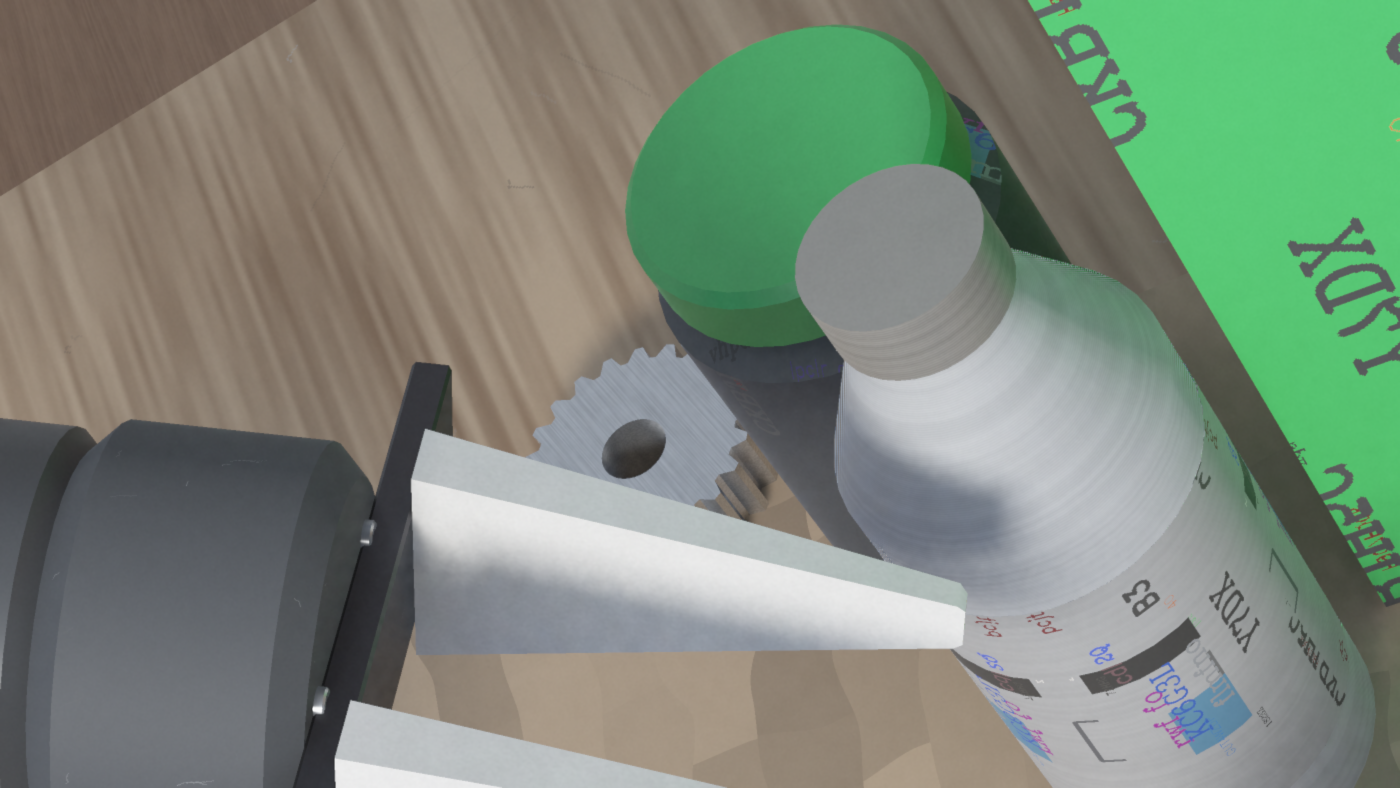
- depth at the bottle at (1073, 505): 64.1 cm
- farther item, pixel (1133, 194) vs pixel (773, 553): pixel (1133, 194)
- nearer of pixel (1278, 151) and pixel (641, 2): pixel (1278, 151)
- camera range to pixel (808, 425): 72.1 cm
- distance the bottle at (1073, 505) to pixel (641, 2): 28.6 cm
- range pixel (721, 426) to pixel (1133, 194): 9.0 cm
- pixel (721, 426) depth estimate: 80.4 cm
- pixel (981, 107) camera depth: 84.2 cm
